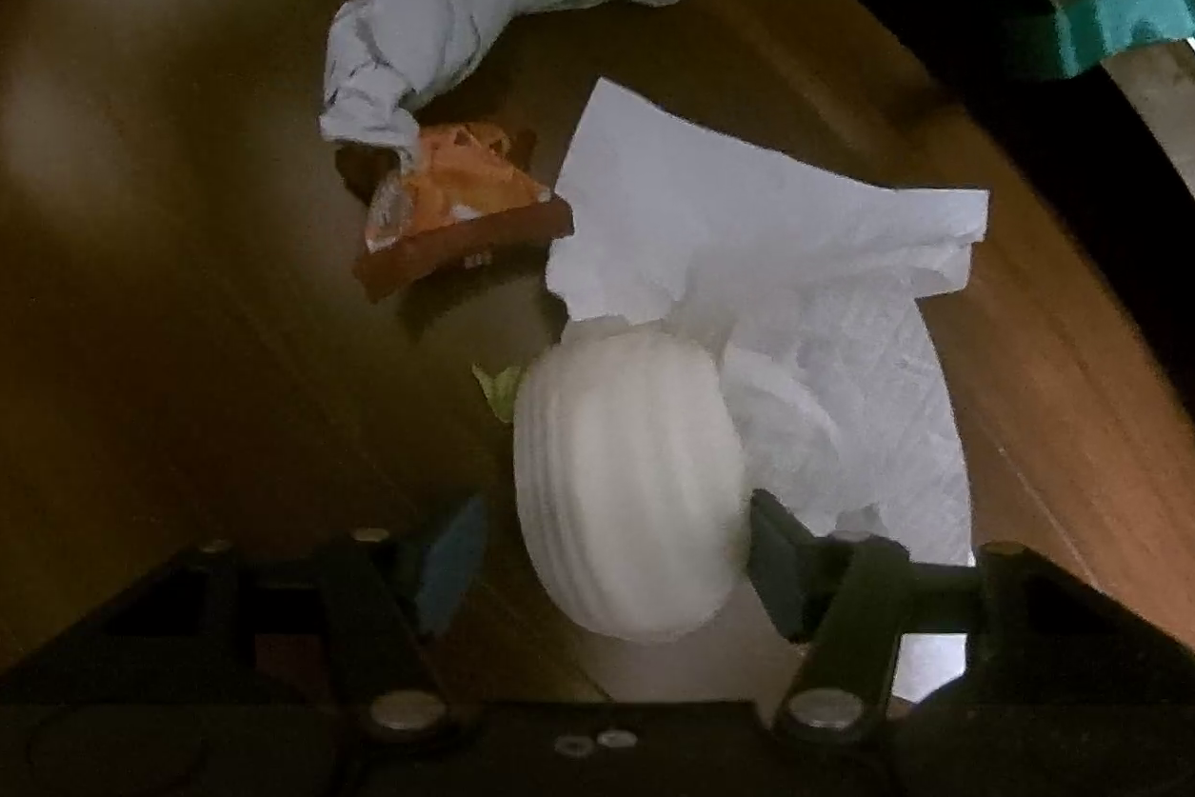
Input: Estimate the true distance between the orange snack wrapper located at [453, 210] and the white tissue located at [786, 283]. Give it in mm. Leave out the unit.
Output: 91
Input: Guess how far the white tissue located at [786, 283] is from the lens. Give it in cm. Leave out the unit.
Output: 19.2
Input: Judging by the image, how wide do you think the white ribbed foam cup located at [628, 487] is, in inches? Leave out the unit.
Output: 1.8
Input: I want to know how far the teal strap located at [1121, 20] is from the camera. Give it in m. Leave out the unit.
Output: 0.123
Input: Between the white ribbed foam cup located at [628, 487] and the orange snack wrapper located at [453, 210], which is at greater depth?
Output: orange snack wrapper
